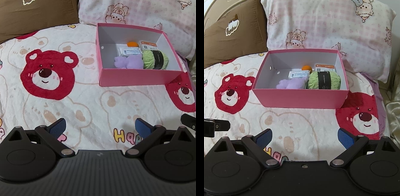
Q1. Compared with the bear blanket near x=290, y=120, is the small card near x=325, y=67 closer to the camera?
A1. Nope.

Q2. I want to know how far the pink box near x=300, y=98 is from the camera. Write numbers in words.
A2. Thirty-two centimetres.

Q3. depth of the green yarn ball near x=324, y=80
Write numbers in words.
A3. Thirty-six centimetres.

Q4. From the camera, how far is the white packet near x=298, y=74? Write numbers in words.
A4. Forty-one centimetres.

